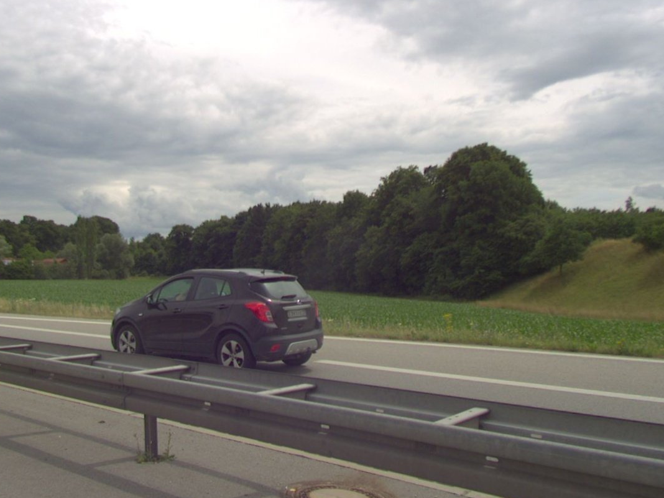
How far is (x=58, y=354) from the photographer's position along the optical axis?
11736 mm

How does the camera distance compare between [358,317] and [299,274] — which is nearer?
[358,317]

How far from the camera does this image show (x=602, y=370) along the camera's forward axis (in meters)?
10.5

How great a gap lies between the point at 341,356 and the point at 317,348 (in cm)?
37

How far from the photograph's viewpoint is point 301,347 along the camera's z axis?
8.73 metres

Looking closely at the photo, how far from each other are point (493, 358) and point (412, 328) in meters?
3.11

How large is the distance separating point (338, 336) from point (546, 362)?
15.8ft

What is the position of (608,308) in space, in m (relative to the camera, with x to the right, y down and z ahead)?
(31.13, 6.60, 76.32)

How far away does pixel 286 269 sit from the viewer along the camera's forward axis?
366 inches

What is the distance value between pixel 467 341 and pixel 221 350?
6701 mm

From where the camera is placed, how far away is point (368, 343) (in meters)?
8.31

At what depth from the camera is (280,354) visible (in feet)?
29.5

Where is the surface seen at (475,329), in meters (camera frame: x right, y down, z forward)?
(3.56, 1.98, 16.40)

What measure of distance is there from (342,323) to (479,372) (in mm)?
3057

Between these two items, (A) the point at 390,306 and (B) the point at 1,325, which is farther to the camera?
(B) the point at 1,325

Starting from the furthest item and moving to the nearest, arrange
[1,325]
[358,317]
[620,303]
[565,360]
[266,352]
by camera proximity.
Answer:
[620,303], [1,325], [565,360], [266,352], [358,317]

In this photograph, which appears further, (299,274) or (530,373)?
(530,373)

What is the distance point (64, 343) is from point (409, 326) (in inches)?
333

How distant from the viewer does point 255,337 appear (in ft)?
29.7

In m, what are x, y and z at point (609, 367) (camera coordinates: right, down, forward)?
(4.47, 1.90, 10.91)

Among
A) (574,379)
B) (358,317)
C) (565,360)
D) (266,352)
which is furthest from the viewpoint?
(565,360)

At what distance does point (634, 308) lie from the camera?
235 ft

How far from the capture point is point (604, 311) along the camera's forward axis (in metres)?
74.9
